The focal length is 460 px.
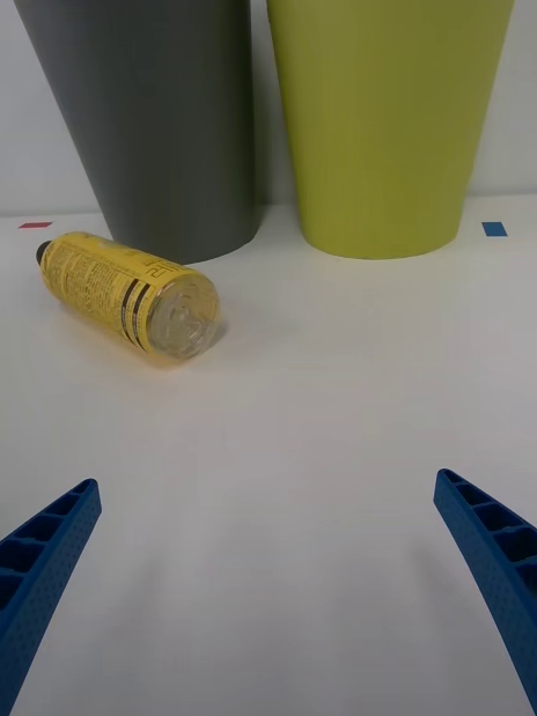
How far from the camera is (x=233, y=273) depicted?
0.423 meters

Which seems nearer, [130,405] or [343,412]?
[343,412]

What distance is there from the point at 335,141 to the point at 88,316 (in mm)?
238

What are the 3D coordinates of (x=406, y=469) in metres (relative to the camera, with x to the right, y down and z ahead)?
(0.069, 0.055, 0.226)

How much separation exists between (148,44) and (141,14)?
0.018 metres

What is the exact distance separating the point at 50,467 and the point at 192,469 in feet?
0.267

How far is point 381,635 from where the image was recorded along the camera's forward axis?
0.545ft

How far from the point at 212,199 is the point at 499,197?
331mm

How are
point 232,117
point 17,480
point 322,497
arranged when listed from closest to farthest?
point 322,497 → point 17,480 → point 232,117

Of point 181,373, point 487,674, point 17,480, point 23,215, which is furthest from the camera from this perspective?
point 23,215

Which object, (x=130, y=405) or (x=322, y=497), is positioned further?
(x=130, y=405)

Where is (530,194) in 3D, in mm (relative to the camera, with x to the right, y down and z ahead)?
(298, -186, 511)

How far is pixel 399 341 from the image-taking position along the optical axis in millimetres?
311

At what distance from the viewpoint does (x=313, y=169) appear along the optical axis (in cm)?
39.5

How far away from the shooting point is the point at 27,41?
503 millimetres

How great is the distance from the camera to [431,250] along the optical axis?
41.8 centimetres

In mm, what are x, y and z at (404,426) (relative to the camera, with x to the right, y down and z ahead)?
(74, 37, 249)

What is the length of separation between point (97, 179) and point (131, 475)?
0.989 feet

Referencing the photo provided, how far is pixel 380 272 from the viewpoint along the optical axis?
0.396 m

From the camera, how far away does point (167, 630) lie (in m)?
0.175

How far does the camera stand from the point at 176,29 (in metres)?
0.327

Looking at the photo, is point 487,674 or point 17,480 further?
point 17,480

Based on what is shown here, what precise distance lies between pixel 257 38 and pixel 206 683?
0.526m
